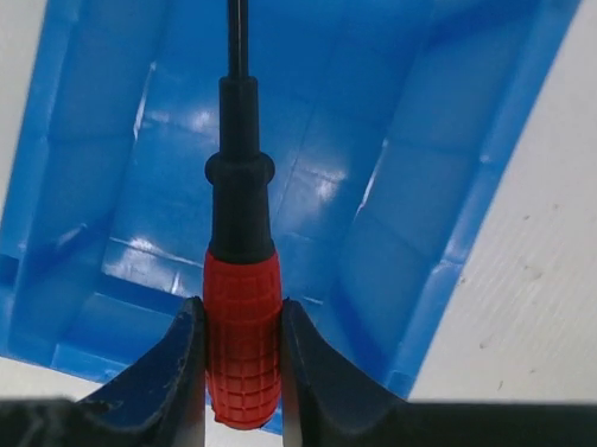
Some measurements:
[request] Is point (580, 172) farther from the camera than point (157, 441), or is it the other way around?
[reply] Point (580, 172)
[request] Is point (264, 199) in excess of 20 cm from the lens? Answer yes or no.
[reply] No
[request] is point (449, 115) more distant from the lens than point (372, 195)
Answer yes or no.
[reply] No
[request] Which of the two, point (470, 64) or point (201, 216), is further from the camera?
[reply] Point (201, 216)
